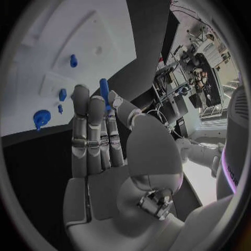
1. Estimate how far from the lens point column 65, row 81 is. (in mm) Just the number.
120
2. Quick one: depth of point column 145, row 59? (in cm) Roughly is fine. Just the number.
20
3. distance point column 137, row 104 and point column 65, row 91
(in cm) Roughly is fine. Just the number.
130
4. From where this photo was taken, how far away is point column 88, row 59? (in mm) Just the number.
112
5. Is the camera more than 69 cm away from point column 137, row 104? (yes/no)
yes
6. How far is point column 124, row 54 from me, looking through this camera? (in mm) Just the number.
152
